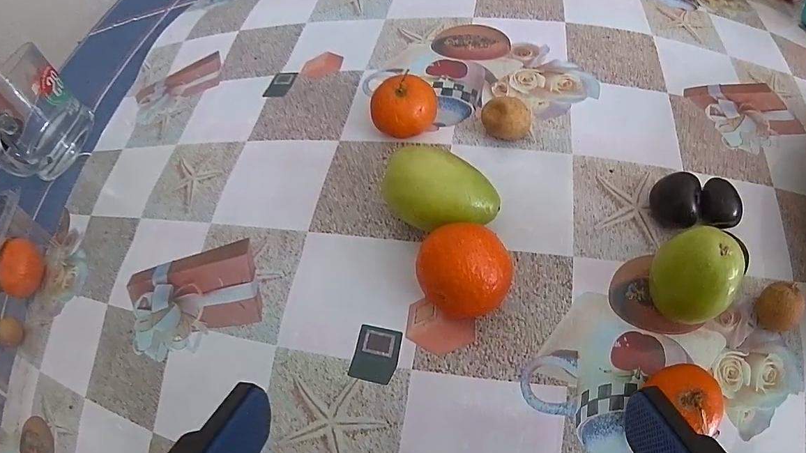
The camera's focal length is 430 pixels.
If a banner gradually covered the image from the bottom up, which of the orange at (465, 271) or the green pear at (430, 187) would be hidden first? the orange
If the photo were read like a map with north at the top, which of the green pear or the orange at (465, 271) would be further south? the orange
